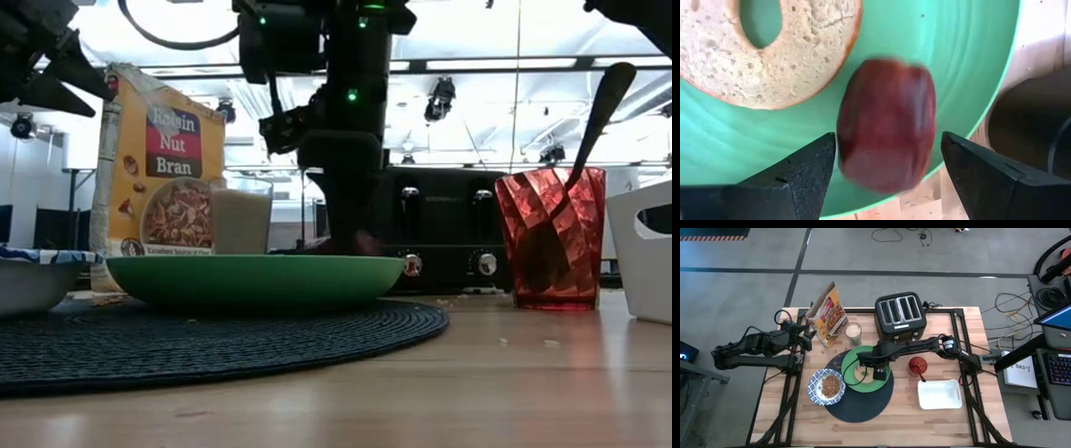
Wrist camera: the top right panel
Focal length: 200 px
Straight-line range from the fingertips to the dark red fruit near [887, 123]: 1.8 cm.
